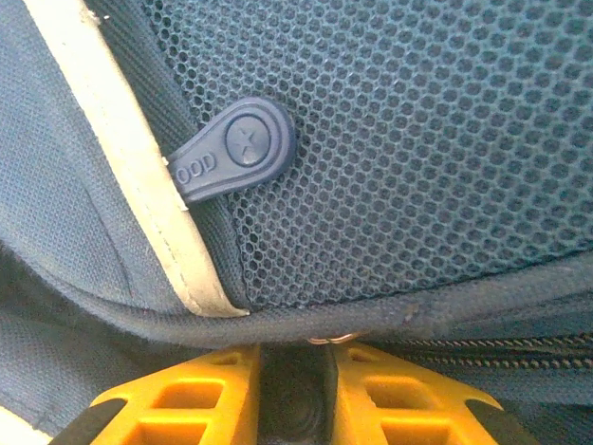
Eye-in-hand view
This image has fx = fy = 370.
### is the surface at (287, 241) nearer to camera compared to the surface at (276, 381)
Yes

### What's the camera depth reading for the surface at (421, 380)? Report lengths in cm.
7.1 cm

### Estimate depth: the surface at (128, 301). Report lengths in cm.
7.2 cm

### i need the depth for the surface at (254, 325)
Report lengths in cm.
6.7 cm

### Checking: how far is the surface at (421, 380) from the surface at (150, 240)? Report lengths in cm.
5.7 cm

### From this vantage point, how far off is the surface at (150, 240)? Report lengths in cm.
6.7 cm

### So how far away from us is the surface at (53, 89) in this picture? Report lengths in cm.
6.3 cm

